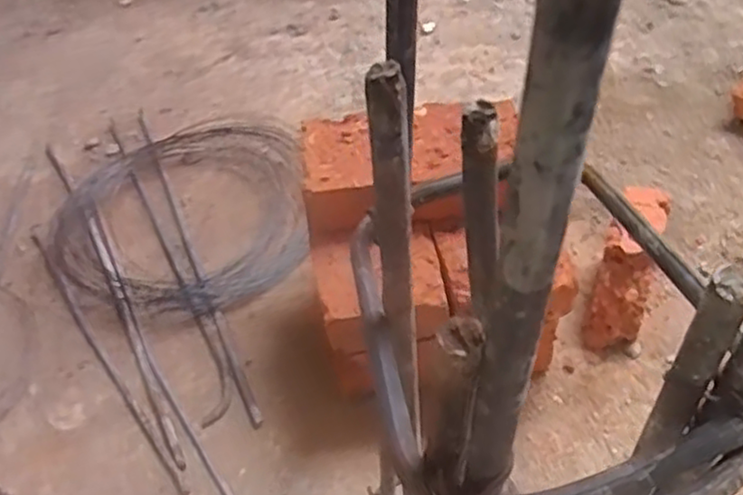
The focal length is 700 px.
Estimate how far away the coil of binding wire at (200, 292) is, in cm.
84.1
